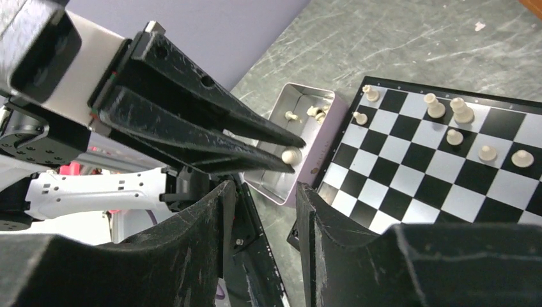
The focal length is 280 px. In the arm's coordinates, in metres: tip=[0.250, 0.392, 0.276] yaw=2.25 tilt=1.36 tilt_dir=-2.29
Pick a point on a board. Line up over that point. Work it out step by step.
Board: at (395, 178)
Spot straight below the gripper: (404, 235)
Gap right in the picture ~ 0.002 m
Gap up in the picture ~ 0.070 m
Picture right, in the arm's axes = (cos(yaw), sin(yaw)) = (cos(2.25), sin(2.25)) = (-0.628, 0.778)
Picture up, in the arm's axes = (-sin(yaw), cos(yaw)) = (-0.778, -0.628)
Move = gap right * picture right + gap up * picture up = 0.002 * (-0.628, 0.778) + 0.070 * (-0.778, -0.628) = (-0.056, -0.042) m
Target = tip + move = (0.250, 0.392) + (-0.056, -0.042) = (0.194, 0.350) m
Distance to move = sqrt((-0.056)**2 + (-0.042)**2) = 0.070 m
Lined up to begin with (within 0.02 m)? 0.070 >= 0.02, so no
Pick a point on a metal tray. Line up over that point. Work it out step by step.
Metal tray: at (273, 183)
Spot straight below the gripper: (404, 235)
Gap right in the picture ~ -0.214 m
Gap up in the picture ~ 0.112 m
Picture right, in the arm's axes = (cos(yaw), sin(yaw)) = (cos(2.25), sin(2.25)) = (-0.628, 0.778)
Picture up, in the arm's axes = (-sin(yaw), cos(yaw)) = (-0.778, -0.628)
Move = gap right * picture right + gap up * picture up = -0.214 * (-0.628, 0.778) + 0.112 * (-0.778, -0.628) = (0.047, -0.237) m
Target = tip + move = (0.250, 0.392) + (0.047, -0.237) = (0.297, 0.155) m
Distance to move = sqrt(0.047**2 + (-0.237)**2) = 0.242 m
Lined up to begin with (within 0.02 m)? 0.242 >= 0.02, so no
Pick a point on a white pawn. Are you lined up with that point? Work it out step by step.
White pawn: at (435, 107)
Spot straight below the gripper: (404, 235)
Gap right in the picture ~ 0.067 m
Gap up in the picture ~ 0.141 m
Picture right, in the arm's axes = (cos(yaw), sin(yaw)) = (cos(2.25), sin(2.25)) = (-0.628, 0.778)
Picture up, in the arm's axes = (-sin(yaw), cos(yaw)) = (-0.778, -0.628)
Move = gap right * picture right + gap up * picture up = 0.067 * (-0.628, 0.778) + 0.141 * (-0.778, -0.628) = (-0.152, -0.036) m
Target = tip + move = (0.250, 0.392) + (-0.152, -0.036) = (0.098, 0.356) m
Distance to move = sqrt((-0.152)**2 + (-0.036)**2) = 0.156 m
Lined up (within 0.02 m)? 0.156 >= 0.02, so no
